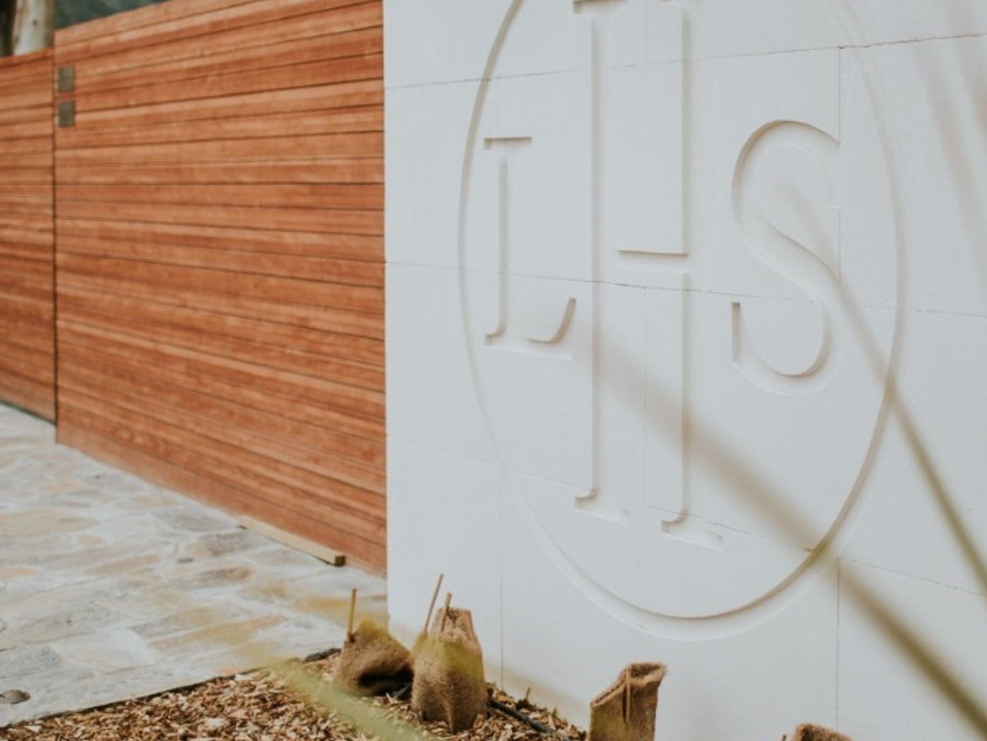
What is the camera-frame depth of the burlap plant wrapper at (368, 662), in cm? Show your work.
Edges: (334, 666), (412, 666)
Actual size across the view ≈ 23.2 cm
Apparent size = 412 - 334 = 78 px
Focal length ≈ 1380 px
Depth = focal length × actual size / apparent size = 1380 × 23.2 / 78 = 410.5 cm
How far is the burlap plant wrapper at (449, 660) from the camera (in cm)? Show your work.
Edges: (451, 603), (451, 732)
Actual size across the view ≈ 35.8 cm
Apparent size = 732 - 603 = 129 px
Depth = focal length × actual size / apparent size = 1380 × 35.8 / 129 = 383.0 cm
